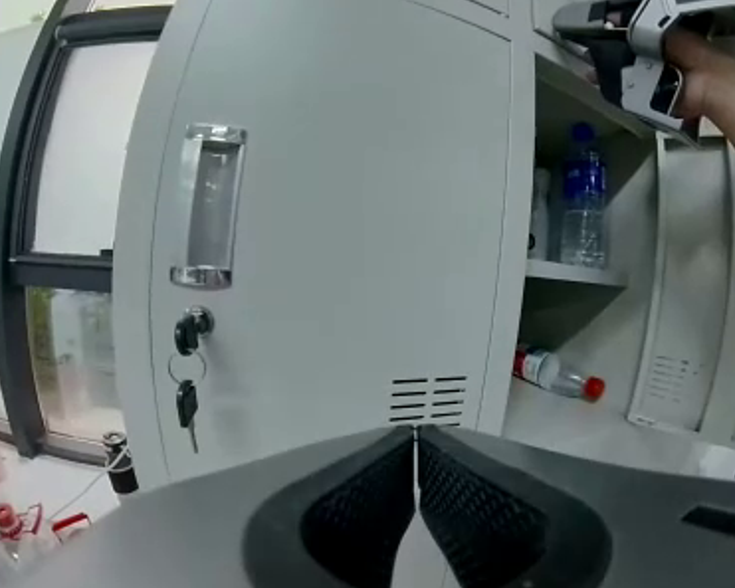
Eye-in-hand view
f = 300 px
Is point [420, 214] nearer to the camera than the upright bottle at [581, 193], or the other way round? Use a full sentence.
Weighing the upright bottle at [581, 193] against point [420, 214] for camera distance, the nearer is point [420, 214].

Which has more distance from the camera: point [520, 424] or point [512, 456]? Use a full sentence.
Of point [512, 456] and point [520, 424], the one with the larger depth is point [520, 424].

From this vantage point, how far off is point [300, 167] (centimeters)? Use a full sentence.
Relative to the camera, point [300, 167] sits at a depth of 19.4 cm.

